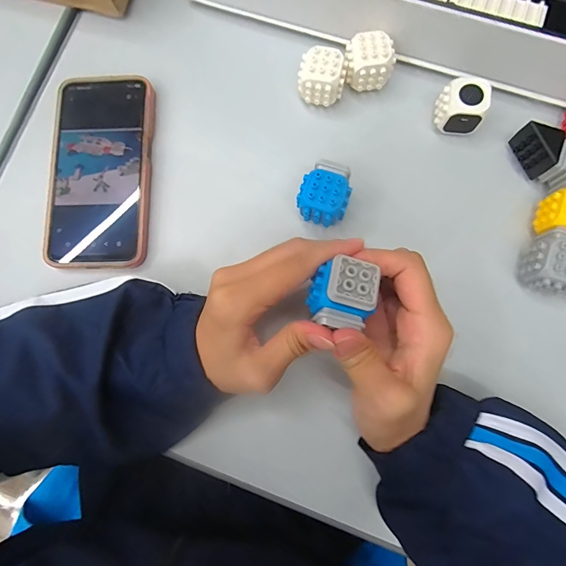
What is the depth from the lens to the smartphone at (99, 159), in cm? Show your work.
Opposite edges: (105, 76), (94, 268)
Physical size parallel to the image plane ≈ 16.1 cm
Size in pixels = sqrt((105 - 94)^2 + (268 - 76)^2) = 192 px
Focal length ≈ 360 px
Depth = focal length * physical size / size in pixels = 360 * 16.1 / 192 = 30.2 cm
